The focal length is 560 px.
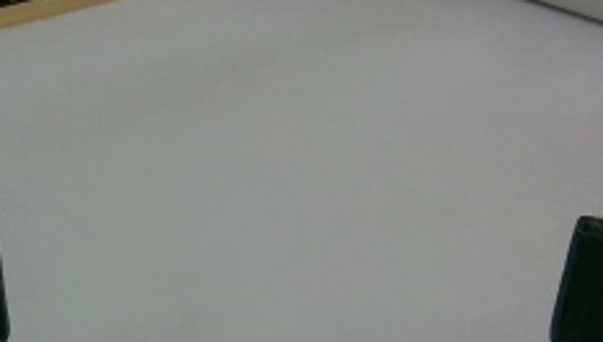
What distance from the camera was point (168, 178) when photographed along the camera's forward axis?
247 mm

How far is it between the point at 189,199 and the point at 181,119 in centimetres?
6.5

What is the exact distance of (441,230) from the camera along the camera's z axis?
23.4 centimetres

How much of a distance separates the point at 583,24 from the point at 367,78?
0.574ft

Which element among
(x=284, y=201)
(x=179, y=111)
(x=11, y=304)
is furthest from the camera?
(x=179, y=111)

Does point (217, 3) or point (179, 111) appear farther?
point (217, 3)

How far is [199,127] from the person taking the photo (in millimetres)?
282

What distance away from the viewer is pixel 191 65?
0.34m

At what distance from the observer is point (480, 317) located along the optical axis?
19.8 centimetres

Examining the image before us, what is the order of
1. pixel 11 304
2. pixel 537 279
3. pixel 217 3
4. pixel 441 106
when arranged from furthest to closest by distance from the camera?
pixel 217 3 > pixel 441 106 > pixel 537 279 > pixel 11 304

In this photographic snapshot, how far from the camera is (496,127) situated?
0.982 ft

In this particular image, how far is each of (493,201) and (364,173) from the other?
5.5 centimetres

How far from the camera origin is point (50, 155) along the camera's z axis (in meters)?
0.26

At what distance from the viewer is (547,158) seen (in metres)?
0.28

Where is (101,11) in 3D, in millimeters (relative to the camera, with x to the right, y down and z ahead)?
(-145, -116, 397)

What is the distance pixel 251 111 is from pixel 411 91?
0.302 ft

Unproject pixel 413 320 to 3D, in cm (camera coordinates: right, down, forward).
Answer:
(3.8, 5.1, 19.5)

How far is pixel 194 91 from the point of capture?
311 mm

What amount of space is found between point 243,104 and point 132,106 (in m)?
0.06

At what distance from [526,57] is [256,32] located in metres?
0.17

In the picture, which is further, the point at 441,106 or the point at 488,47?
the point at 488,47

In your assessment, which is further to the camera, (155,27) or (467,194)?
(155,27)

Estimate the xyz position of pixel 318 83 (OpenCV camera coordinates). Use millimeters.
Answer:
(8, -49, 326)
